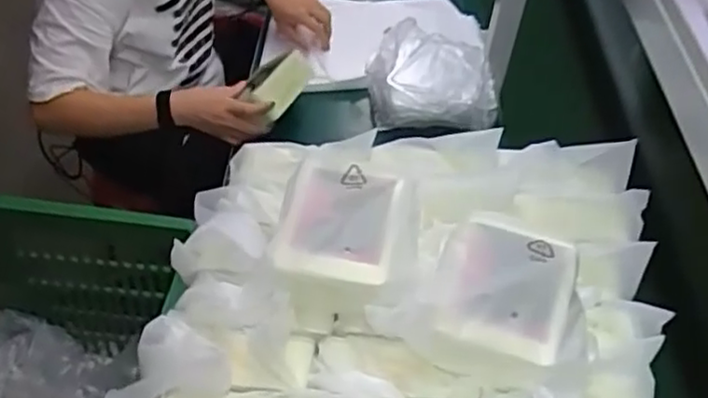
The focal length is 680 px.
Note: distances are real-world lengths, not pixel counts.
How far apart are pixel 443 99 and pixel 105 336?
2.097 ft

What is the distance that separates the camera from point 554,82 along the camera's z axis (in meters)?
1.09

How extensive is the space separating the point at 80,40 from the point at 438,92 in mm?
544

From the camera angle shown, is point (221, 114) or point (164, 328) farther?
point (221, 114)

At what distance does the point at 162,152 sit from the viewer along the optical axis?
1.19m

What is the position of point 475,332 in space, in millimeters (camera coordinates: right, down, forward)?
(97, 107, 549)

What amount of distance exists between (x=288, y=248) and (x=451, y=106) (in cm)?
52.0

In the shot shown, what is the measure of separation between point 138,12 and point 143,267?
1.395 ft

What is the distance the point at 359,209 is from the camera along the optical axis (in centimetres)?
63.9

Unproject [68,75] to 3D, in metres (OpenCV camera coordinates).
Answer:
(-0.428, -0.186, 1.010)

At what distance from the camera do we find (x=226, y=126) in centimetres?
100.9

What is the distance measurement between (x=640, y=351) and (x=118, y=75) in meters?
0.95

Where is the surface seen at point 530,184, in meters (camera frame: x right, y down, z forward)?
(0.192, -0.016, 0.745)

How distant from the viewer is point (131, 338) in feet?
3.43

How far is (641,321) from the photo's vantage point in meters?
0.62

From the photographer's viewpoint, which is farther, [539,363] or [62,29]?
[62,29]

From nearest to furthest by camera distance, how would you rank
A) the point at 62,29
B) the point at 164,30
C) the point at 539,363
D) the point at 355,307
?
the point at 539,363, the point at 355,307, the point at 62,29, the point at 164,30

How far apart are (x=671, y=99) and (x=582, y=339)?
41.7 cm

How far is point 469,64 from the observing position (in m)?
1.08

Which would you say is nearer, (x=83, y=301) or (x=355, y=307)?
(x=355, y=307)

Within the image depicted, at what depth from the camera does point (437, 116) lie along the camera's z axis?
1.07 meters

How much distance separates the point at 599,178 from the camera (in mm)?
746

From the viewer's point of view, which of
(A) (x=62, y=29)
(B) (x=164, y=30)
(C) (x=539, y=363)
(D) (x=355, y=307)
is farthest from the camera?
(B) (x=164, y=30)
